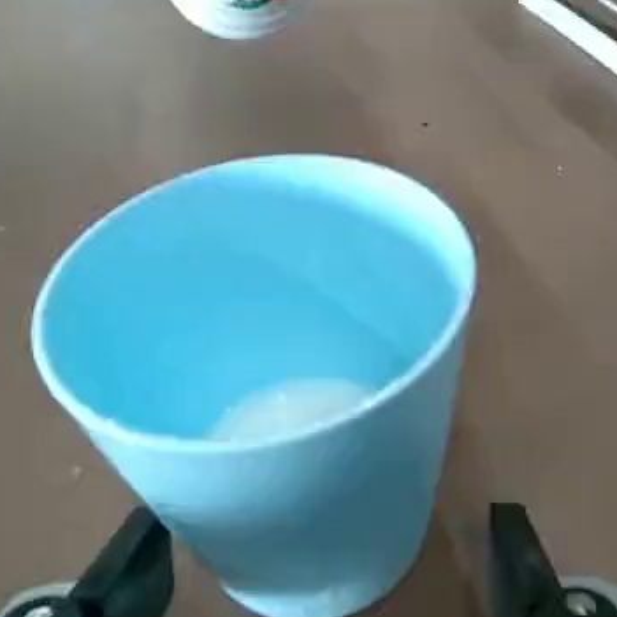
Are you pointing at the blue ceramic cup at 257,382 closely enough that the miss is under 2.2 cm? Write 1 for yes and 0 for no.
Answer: 0
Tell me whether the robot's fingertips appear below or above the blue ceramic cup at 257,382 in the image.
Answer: below
